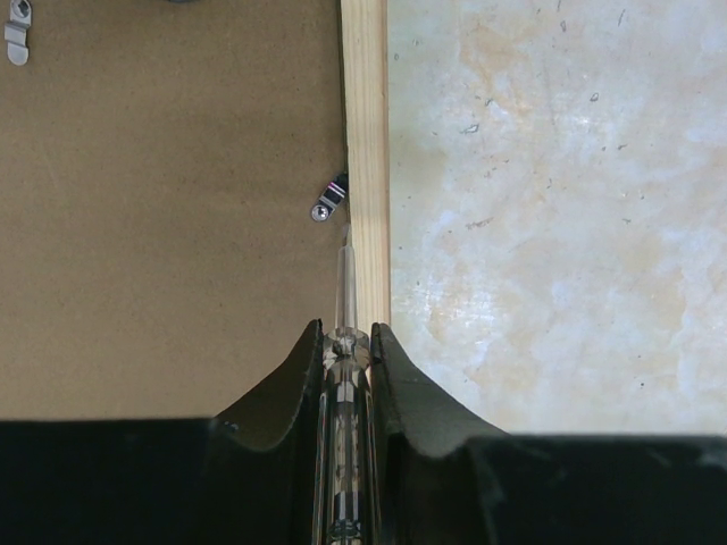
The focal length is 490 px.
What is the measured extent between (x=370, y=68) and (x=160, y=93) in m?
0.08

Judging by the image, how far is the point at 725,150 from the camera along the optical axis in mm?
192

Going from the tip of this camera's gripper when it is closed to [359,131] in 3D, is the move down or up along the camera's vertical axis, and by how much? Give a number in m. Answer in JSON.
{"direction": "up", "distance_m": 0.072}

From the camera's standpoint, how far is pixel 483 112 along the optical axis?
0.19m

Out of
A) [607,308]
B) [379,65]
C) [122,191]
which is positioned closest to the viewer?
[379,65]

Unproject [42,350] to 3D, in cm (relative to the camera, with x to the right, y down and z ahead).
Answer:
(-15.7, 3.8, 23.4)

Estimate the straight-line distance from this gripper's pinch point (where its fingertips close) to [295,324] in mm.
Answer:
75

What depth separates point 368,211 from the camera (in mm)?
195

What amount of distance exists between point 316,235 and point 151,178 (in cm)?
7.1

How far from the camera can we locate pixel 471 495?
0.04m

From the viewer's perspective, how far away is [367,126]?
0.604ft

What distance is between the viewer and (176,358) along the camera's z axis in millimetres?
231

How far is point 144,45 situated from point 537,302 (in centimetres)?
19.1

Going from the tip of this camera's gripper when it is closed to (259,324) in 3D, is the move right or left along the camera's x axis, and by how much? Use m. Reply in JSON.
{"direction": "left", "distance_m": 0.043}

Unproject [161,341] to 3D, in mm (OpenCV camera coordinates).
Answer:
(-95, 32, 228)

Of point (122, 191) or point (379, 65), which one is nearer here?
point (379, 65)

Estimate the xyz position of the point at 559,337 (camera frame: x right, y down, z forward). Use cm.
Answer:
(9.0, 3.0, 22.7)

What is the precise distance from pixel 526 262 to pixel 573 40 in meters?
0.09

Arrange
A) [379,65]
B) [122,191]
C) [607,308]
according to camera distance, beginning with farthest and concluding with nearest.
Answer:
[607,308] → [122,191] → [379,65]

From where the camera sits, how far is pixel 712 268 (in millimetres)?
210

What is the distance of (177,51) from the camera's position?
179mm

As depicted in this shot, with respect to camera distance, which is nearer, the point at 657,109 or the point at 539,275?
the point at 657,109

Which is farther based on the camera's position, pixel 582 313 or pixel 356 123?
pixel 582 313

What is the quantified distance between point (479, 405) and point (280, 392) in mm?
175

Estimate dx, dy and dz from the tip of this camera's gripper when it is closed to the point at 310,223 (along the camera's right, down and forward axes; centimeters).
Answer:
(-1.8, -4.0, 5.2)

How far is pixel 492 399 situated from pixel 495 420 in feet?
0.05

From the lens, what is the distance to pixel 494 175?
0.657 ft
